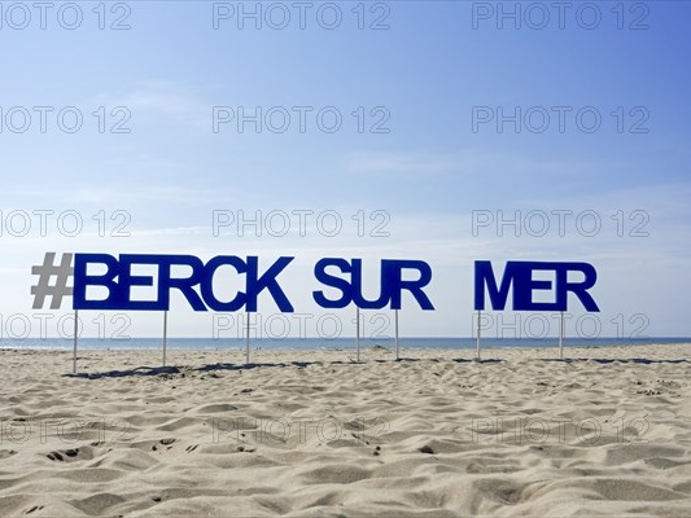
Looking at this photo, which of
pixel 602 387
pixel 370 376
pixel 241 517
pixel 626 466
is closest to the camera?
pixel 241 517

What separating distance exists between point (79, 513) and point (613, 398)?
5.29m

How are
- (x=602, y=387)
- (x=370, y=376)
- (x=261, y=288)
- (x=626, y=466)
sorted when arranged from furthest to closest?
(x=261, y=288) → (x=370, y=376) → (x=602, y=387) → (x=626, y=466)

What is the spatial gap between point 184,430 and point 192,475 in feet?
5.06

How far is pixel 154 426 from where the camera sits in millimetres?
5468

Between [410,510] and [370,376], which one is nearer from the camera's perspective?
[410,510]

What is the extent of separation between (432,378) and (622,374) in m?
2.56

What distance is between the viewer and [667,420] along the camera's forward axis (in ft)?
17.7

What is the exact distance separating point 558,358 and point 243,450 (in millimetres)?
11788

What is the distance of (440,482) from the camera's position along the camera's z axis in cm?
353

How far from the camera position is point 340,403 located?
6703 mm

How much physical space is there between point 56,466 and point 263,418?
1963 mm

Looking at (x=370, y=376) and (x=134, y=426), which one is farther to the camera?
(x=370, y=376)

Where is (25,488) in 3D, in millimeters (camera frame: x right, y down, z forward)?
(-1626, 1169, 3525)

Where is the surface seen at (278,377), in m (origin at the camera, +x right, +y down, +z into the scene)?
(-0.97, 1.71, 10.05)

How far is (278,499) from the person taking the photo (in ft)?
10.8

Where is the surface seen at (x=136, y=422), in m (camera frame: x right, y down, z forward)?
(-1.72, 1.35, 5.74)

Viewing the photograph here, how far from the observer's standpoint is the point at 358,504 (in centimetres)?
314

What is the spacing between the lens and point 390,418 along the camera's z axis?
223 inches

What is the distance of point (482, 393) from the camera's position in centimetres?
755

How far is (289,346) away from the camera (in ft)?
153

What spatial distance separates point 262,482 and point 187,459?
744mm

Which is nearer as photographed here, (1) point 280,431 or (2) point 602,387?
(1) point 280,431
